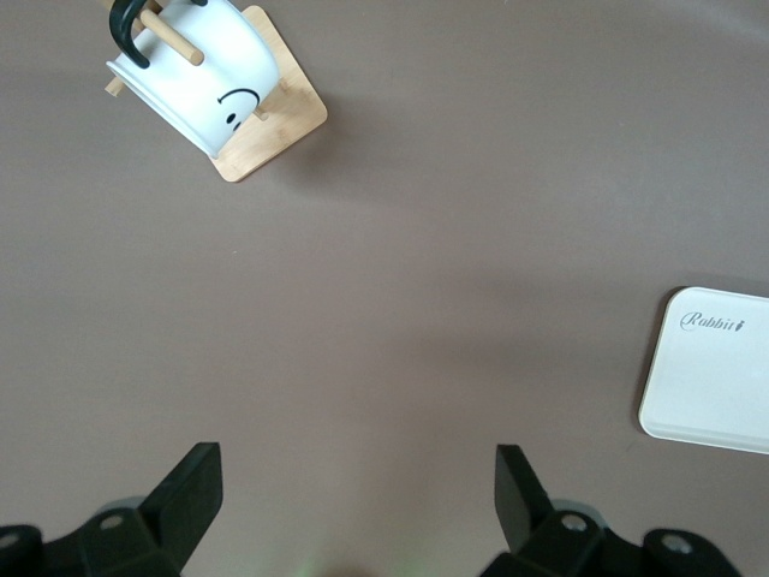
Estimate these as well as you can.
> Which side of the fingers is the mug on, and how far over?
left: 11.7 cm
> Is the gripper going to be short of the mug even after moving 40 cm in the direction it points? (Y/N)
N
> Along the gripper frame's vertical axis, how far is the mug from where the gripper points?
up: 18.4 cm
